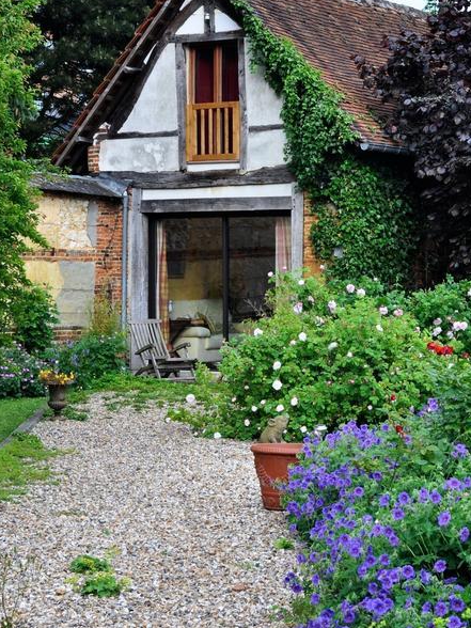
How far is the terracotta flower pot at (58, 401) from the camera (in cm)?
1215.6
